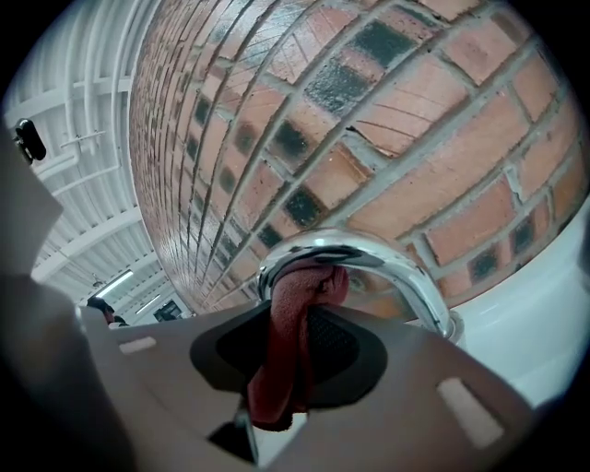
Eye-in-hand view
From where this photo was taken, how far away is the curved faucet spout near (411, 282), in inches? 2.4 in
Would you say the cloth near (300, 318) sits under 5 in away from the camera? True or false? true
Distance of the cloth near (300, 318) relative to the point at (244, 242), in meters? 0.198 m
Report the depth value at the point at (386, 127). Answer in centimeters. 8.8 cm
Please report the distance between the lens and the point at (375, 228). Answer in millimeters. 133 mm
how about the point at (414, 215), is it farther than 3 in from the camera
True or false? true
